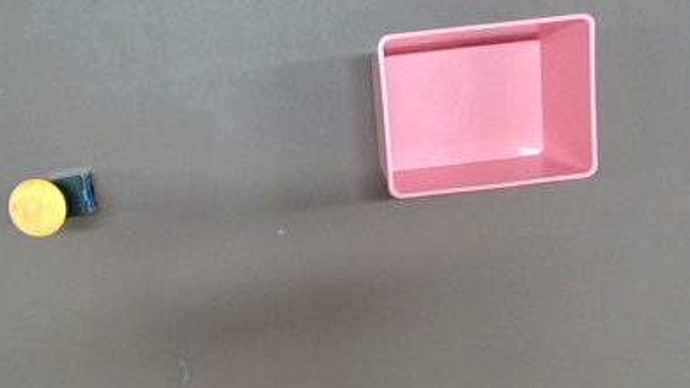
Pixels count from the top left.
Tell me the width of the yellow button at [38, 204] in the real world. 38 mm.
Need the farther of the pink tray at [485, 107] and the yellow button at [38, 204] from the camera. The pink tray.
